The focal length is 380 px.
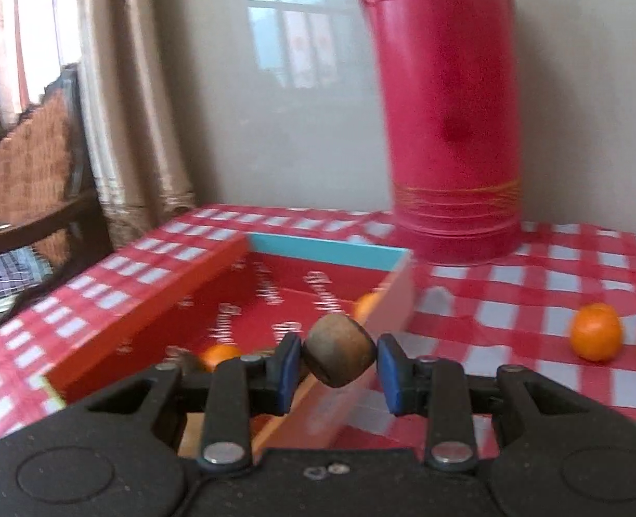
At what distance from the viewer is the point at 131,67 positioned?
61.4 cm

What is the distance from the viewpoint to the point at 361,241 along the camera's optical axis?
427 millimetres

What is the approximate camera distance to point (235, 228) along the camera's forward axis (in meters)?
0.56

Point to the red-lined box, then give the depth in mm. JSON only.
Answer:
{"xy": [163, 314], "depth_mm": 295}

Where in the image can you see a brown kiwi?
[339, 349]

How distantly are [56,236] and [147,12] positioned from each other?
59.1 cm

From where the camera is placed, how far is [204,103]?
2.192 ft

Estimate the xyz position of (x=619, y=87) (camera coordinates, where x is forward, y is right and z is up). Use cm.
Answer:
(30.8, 34.1, 19.5)

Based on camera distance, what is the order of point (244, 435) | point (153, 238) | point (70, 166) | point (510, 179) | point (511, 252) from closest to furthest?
point (244, 435)
point (510, 179)
point (511, 252)
point (153, 238)
point (70, 166)

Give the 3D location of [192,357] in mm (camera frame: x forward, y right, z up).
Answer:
(239, -82, -64)

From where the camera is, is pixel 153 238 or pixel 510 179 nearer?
pixel 510 179

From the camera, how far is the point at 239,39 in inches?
22.26

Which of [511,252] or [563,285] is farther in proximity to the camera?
[511,252]

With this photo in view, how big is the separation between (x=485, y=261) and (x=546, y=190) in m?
0.16

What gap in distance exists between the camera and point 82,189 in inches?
30.00

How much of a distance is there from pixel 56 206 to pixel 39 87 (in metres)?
1.15

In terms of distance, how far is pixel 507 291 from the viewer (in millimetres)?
309

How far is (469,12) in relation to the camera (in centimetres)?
25.7

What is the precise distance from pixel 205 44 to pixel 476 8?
51.9 centimetres

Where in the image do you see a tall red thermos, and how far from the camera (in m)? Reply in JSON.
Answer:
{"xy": [449, 116], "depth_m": 0.297}
